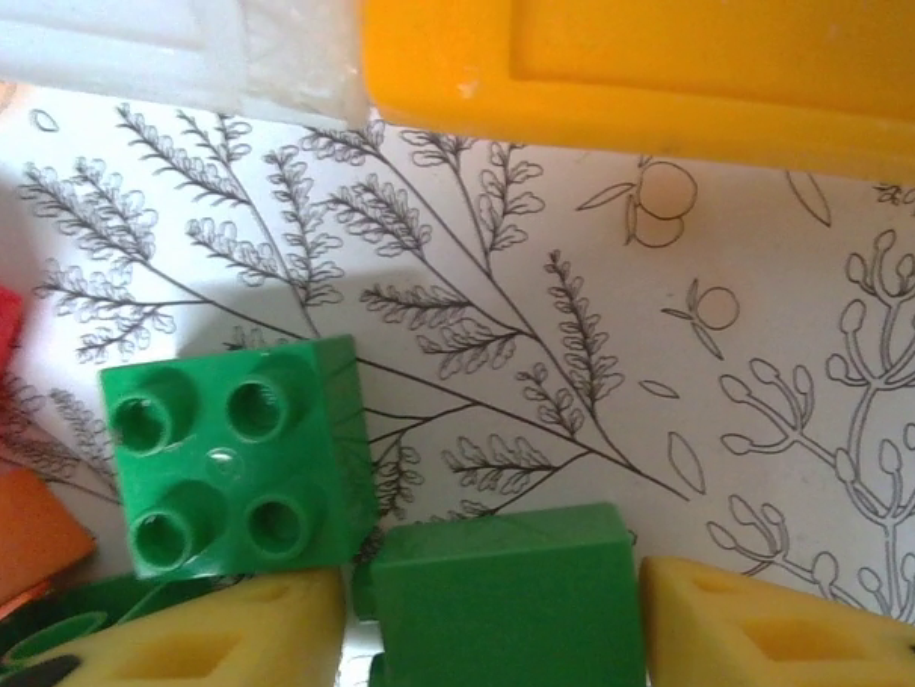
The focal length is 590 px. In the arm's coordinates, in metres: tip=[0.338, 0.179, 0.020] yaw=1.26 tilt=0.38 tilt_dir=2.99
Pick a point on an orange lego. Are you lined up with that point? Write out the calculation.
Orange lego: at (38, 536)
Spot straight below the gripper: (492, 586)
Gap right in the picture ≈ -0.074 m
Gap up in the picture ≈ 0.009 m
Picture right, in the arm's axes = (cos(yaw), sin(yaw)) = (cos(1.26), sin(1.26)) = (0.306, 0.952)
Picture up, in the arm's axes = (-sin(yaw), cos(yaw)) = (-0.952, 0.306)
Move = gap right × picture right + gap up × picture up = -0.074 × (0.306, 0.952) + 0.009 × (-0.952, 0.306) = (-0.031, -0.068) m
Target = tip + move = (0.338, 0.179) + (-0.031, -0.068) = (0.307, 0.111) m
Length of the move = √((-0.031)² + (-0.068)²) = 0.075 m
Lined up (within 0.02 m)? 0.075 ≥ 0.02, so no
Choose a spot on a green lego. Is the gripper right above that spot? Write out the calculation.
Green lego: at (508, 615)
Spot straight below the gripper: (492, 586)
Gap right in the picture ≈ 0.003 m
Gap up in the picture ≈ 0.001 m
Picture right, in the arm's axes = (cos(yaw), sin(yaw)) = (cos(1.26), sin(1.26)) = (0.306, 0.952)
Picture up, in the arm's axes = (-sin(yaw), cos(yaw)) = (-0.952, 0.306)
Move = gap right × picture right + gap up × picture up = 0.003 × (0.306, 0.952) + 0.001 × (-0.952, 0.306) = (0.000, 0.003) m
Target = tip + move = (0.338, 0.179) + (0.000, 0.003) = (0.338, 0.182) m
Length of the move = √(0.000² + 0.003²) = 0.003 m
Lined up (within 0.02 m)? 0.003 < 0.02, so yes
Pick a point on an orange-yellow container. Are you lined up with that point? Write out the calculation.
Orange-yellow container: at (837, 86)
Spot straight below the gripper: (492, 586)
Gap right in the picture ≈ 0.036 m
Gap up in the picture ≈ 0.064 m
Picture right, in the arm's axes = (cos(yaw), sin(yaw)) = (cos(1.26), sin(1.26)) = (0.306, 0.952)
Picture up, in the arm's axes = (-sin(yaw), cos(yaw)) = (-0.952, 0.306)
Move = gap right × picture right + gap up × picture up = 0.036 × (0.306, 0.952) + 0.064 × (-0.952, 0.306) = (-0.050, 0.054) m
Target = tip + move = (0.338, 0.179) + (-0.050, 0.054) = (0.288, 0.233) m
Length of the move = √((-0.050)² + 0.054²) = 0.074 m
Lined up (within 0.02 m)? 0.074 ≥ 0.02, so no
